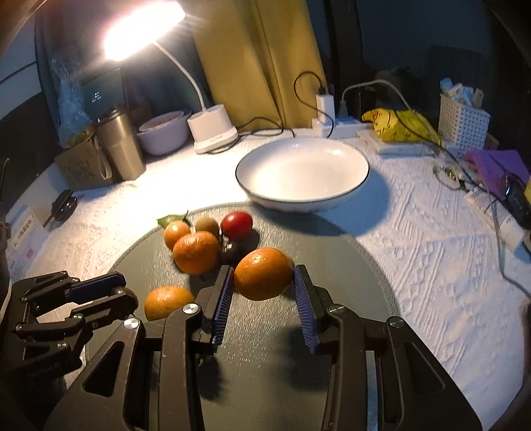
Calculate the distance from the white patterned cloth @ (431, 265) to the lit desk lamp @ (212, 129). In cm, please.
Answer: 45.8cm
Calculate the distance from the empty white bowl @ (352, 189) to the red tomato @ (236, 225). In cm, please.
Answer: 12.3cm
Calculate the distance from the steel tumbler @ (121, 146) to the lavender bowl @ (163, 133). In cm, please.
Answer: 9.9cm
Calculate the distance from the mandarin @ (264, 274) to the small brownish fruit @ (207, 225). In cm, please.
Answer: 10.9cm
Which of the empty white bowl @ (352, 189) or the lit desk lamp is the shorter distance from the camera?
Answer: the empty white bowl
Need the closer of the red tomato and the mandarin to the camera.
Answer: the mandarin
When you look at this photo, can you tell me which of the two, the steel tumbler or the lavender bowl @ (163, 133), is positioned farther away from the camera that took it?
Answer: the lavender bowl
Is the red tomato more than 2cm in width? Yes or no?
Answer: yes
